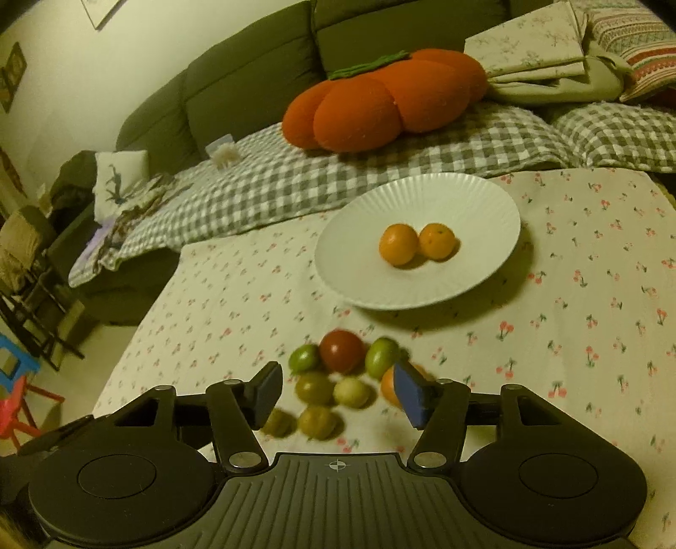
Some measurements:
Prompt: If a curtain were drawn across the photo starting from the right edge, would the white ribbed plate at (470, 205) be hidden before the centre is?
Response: yes

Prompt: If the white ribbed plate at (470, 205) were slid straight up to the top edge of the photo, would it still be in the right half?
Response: yes

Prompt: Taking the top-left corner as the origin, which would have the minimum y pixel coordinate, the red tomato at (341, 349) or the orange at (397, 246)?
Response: the orange

